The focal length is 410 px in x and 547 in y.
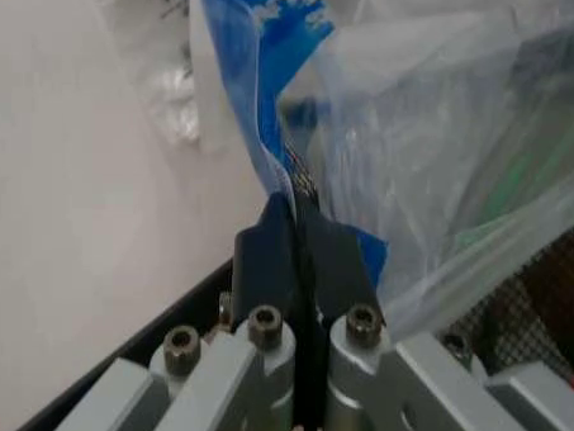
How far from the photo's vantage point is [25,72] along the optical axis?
0.37 meters

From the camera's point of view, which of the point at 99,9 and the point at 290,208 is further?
the point at 99,9

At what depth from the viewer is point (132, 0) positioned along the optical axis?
0.40 meters

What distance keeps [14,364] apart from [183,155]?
0.25 metres

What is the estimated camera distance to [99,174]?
0.42 metres

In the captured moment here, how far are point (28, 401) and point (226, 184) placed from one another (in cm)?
28.8

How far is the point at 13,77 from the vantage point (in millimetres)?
365

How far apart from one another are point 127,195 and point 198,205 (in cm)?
8.5

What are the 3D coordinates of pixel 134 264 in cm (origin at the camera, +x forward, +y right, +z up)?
(46.3, -17.6, -4.2)

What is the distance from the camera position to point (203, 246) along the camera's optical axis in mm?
506

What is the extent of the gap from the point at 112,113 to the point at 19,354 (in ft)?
0.71

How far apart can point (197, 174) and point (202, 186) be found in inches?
0.54

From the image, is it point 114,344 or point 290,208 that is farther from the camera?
point 114,344

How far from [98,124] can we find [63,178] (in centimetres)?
5.4

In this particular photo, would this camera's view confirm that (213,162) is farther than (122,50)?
Yes

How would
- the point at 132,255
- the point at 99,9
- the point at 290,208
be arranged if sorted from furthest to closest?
the point at 132,255
the point at 99,9
the point at 290,208

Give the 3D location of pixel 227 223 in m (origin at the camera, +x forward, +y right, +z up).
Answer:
(0.518, -0.075, -0.007)

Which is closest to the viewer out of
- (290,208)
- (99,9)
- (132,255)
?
(290,208)

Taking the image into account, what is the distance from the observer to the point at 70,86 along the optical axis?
0.39 metres

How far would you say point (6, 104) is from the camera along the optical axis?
366 millimetres

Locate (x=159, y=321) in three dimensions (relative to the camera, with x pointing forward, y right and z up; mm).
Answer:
(489, -155, -96)

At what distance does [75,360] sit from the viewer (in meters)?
0.45

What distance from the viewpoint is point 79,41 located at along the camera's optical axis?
0.39 meters
